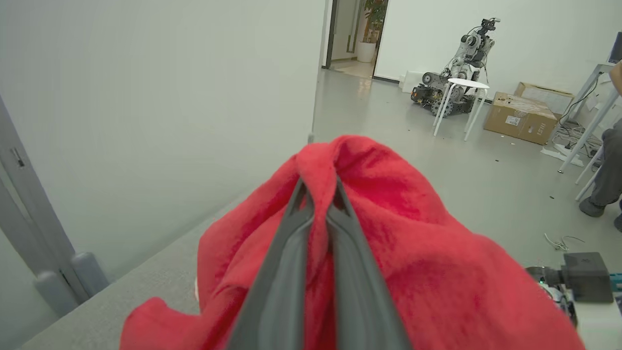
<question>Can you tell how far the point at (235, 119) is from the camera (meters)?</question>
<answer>~0.780 meters</answer>
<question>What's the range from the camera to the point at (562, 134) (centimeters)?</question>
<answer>~258.3 centimeters</answer>
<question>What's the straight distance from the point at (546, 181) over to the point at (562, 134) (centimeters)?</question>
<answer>~152.2 centimeters</answer>
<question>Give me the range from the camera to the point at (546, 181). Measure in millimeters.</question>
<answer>~1680 millimeters</answer>
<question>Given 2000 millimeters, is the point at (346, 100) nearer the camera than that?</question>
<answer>no</answer>
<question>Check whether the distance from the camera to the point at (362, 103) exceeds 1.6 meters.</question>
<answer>yes</answer>
